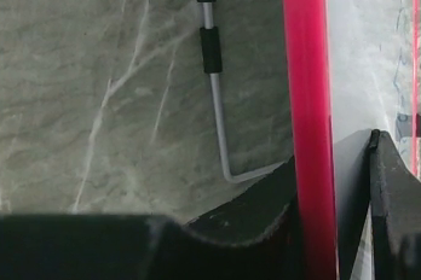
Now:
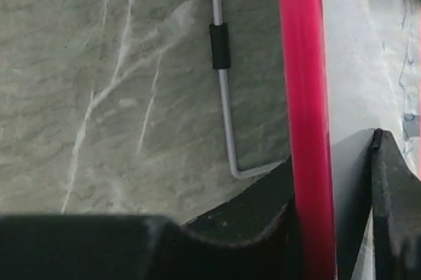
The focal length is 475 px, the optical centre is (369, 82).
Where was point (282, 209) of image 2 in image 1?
on the gripper
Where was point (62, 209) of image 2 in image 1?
[76, 198]
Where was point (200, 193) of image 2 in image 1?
[211, 184]
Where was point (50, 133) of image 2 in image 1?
[67, 120]
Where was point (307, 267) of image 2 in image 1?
on the gripper
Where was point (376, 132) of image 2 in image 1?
on the gripper
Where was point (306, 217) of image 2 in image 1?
on the gripper
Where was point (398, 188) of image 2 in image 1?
on the gripper
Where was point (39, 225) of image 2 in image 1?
on the gripper
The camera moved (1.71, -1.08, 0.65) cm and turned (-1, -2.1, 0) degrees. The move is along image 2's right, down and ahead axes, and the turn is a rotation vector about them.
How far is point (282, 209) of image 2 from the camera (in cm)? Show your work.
Same point in image 1: it moves with the camera, so can't triangulate
Depth ≈ 8.4 cm
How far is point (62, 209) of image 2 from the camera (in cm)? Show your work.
Same point in image 1: (76, 198)
Lens distortion: too large to triangulate
Depth ≈ 24.7 cm
